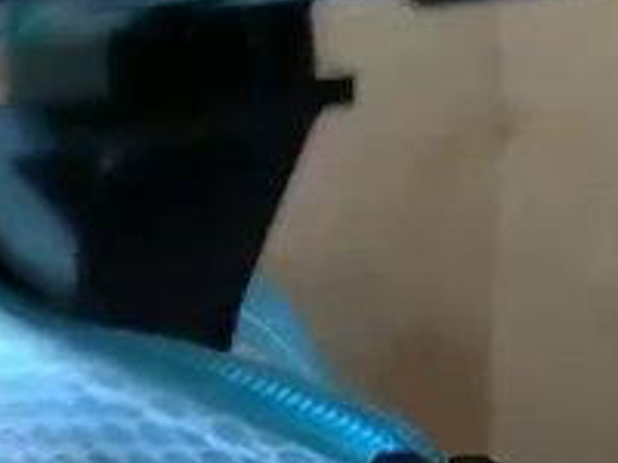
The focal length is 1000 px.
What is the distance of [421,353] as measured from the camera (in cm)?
26.2

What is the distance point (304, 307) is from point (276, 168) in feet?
0.432

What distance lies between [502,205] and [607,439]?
0.258 feet

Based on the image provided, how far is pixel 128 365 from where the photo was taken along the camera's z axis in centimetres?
14.3

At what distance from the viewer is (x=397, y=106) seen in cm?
32.2

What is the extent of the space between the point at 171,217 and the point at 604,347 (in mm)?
140

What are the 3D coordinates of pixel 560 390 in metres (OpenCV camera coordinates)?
(0.062, 0.039, 0.242)

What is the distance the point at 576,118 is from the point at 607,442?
10.4 centimetres

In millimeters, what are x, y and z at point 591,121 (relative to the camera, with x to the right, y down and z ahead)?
(82, -31, 291)

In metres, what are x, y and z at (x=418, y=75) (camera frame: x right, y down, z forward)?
(0.036, -0.049, 0.326)

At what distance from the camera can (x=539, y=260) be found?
26.8cm

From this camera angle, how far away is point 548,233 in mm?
272

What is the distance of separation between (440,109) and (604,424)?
4.73 inches

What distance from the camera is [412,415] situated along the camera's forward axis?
0.252 metres

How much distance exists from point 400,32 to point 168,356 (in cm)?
22.0

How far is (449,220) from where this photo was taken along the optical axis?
28.6cm

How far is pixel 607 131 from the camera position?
287 mm

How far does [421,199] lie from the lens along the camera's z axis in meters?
0.295
